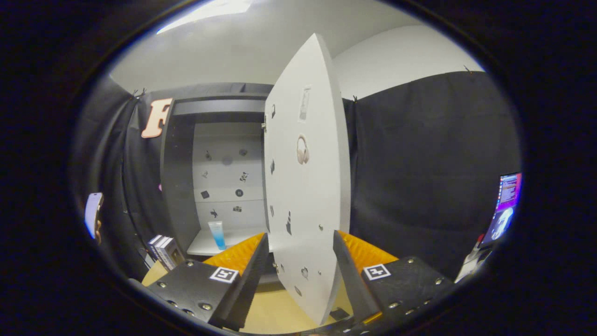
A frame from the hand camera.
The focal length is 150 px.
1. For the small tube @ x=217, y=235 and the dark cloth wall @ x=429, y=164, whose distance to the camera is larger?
The dark cloth wall
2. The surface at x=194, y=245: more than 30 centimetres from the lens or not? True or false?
True
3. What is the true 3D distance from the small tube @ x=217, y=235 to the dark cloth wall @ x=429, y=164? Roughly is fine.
~106 centimetres
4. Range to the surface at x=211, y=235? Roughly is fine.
~56 centimetres
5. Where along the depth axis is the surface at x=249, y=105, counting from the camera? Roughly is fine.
~46 centimetres
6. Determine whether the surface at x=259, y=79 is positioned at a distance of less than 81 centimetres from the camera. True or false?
False
